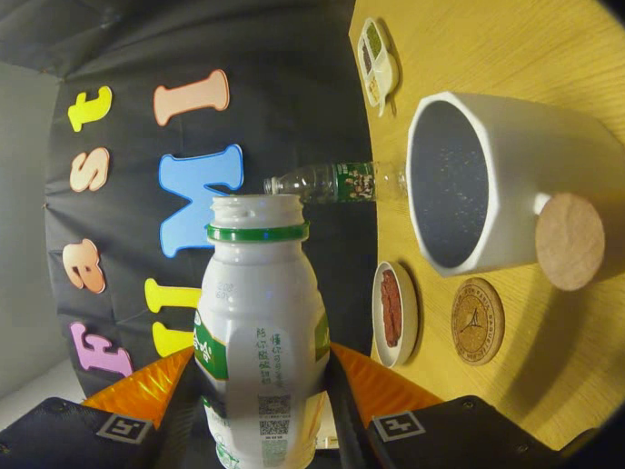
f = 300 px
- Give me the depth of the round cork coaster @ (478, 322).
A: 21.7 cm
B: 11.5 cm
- A
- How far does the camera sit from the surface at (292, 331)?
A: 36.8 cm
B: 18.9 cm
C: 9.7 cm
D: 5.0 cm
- C
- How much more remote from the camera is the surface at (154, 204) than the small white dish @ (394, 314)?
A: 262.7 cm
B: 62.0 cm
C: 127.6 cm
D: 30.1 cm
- D
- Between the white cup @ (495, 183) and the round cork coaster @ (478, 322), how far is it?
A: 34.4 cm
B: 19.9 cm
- B
